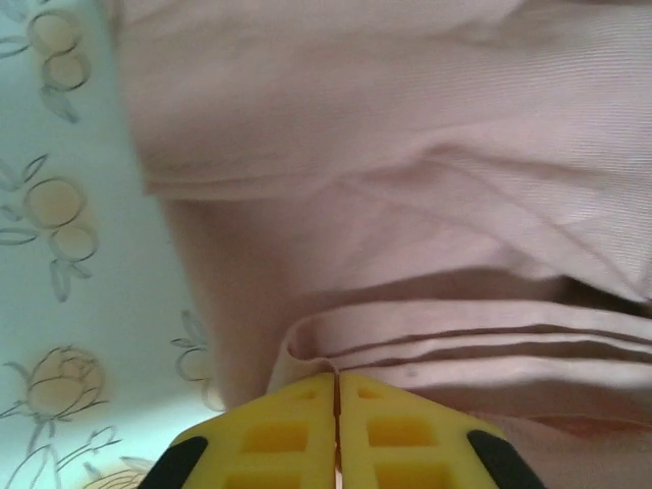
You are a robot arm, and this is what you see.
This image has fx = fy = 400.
Straight-line distance, gripper fingertips to the pink cloth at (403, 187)? Roughly is fine. Reply in plain English. Answer: The gap from the gripper tips to the pink cloth is around 51mm.
